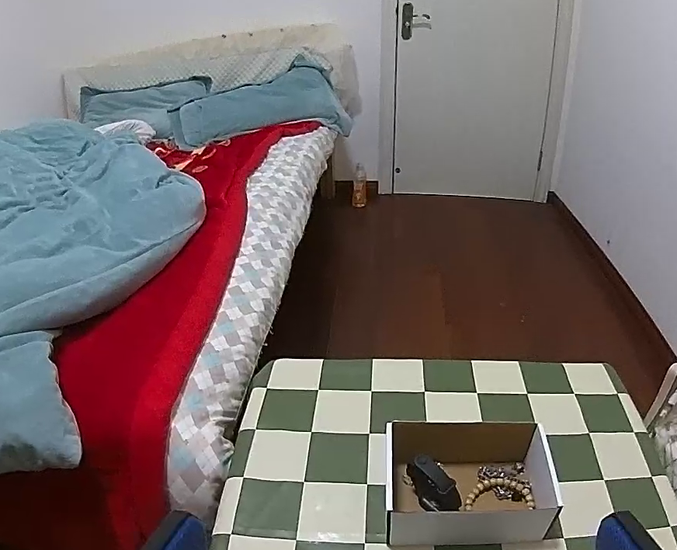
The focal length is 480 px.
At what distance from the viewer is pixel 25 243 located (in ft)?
2.501

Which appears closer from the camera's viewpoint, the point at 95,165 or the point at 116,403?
the point at 116,403

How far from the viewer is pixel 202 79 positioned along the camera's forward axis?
2248 millimetres

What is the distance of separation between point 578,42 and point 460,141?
0.852 m

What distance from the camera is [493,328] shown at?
5.008ft

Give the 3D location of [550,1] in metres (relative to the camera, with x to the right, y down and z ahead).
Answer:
(0.992, -1.461, 1.980)

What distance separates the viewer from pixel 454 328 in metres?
1.534

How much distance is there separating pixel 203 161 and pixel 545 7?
5.922 feet

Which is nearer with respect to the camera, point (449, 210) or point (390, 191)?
point (449, 210)

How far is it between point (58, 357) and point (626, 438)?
0.874 meters

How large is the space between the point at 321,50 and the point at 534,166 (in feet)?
4.217

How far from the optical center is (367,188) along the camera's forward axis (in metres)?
2.589

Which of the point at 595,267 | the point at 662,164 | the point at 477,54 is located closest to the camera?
the point at 662,164

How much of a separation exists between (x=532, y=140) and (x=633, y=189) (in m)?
0.894

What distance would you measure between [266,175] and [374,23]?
1257 millimetres

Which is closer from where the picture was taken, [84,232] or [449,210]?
[84,232]

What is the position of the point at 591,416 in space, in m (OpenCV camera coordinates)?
(0.362, 0.193, 0.592)

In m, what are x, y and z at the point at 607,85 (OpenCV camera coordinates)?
(1.117, -0.897, 1.738)

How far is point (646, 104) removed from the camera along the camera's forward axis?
1433 mm

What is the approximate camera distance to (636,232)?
1565 millimetres

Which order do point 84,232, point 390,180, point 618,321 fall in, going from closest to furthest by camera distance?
point 84,232
point 618,321
point 390,180

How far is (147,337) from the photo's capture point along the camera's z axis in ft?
2.360

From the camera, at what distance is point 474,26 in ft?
6.940
